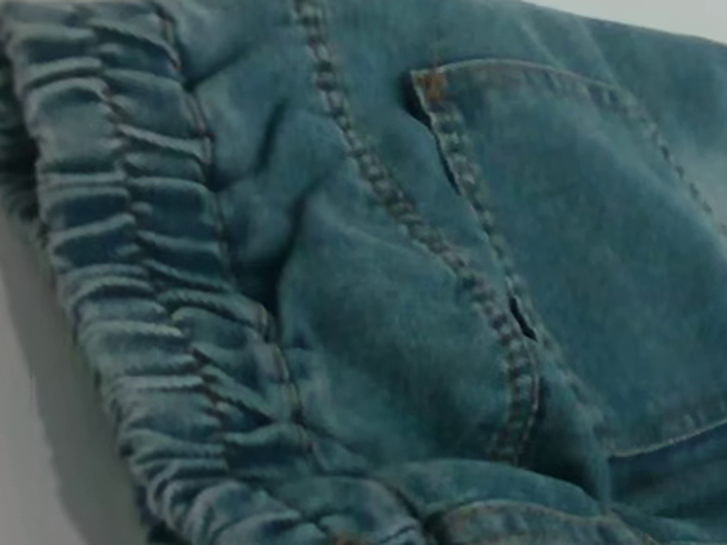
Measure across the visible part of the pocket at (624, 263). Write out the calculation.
Physical span: about 12.3 cm
Edges: (516, 62), (712, 427)
Apparent span = sqrt((712 - 516)^2 + (427 - 62)^2) = 414 px
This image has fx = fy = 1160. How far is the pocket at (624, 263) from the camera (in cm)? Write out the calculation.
Depth = focal length * physical span / apparent span = 1160 * 12.3 / 414 = 34.5 cm
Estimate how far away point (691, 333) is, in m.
0.35
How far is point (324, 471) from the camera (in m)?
0.24
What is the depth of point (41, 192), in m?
0.23
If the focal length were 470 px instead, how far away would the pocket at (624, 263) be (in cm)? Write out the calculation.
Depth = focal length * physical span / apparent span = 470 * 12.3 / 414 = 14.0 cm
